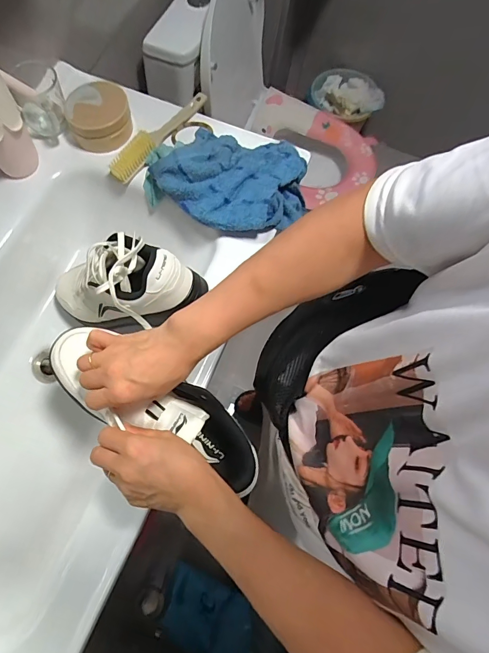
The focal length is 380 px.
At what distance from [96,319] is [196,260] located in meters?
0.198

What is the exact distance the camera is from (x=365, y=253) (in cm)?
33.8

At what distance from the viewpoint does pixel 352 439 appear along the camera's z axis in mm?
334

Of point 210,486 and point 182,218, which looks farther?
point 182,218

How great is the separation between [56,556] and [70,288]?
1.248ft

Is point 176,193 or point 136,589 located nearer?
point 176,193

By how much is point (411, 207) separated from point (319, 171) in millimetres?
1084

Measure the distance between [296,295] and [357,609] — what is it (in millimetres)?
241

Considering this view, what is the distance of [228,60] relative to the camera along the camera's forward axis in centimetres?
122.7

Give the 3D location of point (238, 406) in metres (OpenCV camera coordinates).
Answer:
(-0.031, 0.266, 1.288)

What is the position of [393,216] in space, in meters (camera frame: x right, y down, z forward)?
(0.107, -0.082, 0.299)

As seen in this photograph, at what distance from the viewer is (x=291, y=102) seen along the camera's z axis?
4.033 feet

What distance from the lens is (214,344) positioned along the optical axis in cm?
35.5

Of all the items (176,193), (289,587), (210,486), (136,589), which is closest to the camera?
(289,587)

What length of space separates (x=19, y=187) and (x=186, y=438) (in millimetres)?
528

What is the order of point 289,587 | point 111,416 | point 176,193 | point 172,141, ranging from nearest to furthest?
point 289,587 → point 111,416 → point 176,193 → point 172,141

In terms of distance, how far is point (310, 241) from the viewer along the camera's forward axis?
328 mm

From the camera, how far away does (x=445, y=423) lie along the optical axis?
0.842ft

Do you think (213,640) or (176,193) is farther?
(213,640)

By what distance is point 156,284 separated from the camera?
0.474 metres

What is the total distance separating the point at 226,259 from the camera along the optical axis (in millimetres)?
630

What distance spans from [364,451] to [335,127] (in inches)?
46.95

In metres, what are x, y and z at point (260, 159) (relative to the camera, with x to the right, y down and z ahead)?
(0.020, -0.255, 0.585)
